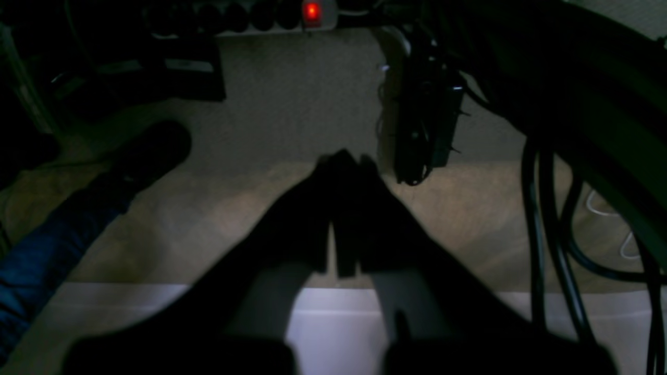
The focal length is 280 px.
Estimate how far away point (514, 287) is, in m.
1.180
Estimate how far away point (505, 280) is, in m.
1.146
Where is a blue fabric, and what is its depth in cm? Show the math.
Pixel: (42, 258)
Edge pixels: (18, 242), (64, 279)
Size in the image = sqrt((64 - 18)**2 + (279 - 242)**2) = 59 px
True size ~ 10.3 cm
Distance = focal length * true size / size in the image = 280 * 10.3 / 59 = 48.9 cm
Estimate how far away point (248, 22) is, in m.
0.433
